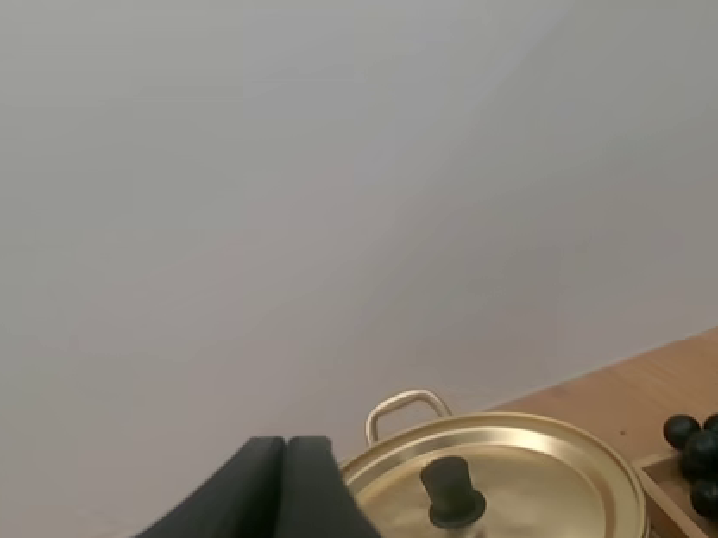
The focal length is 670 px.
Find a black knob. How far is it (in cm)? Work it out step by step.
Pixel: (459, 506)
Edges: (446, 457), (461, 526)
Span in the image = √((461 - 446)² + (526 - 457)²) = 71 px
Actual span ≈ 3.2 cm
Depth = focal length · actual span / span in the image = 670 · 3.2 / 71 = 30.2 cm
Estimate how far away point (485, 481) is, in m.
0.34
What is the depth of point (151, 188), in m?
0.44
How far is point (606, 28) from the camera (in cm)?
46.2
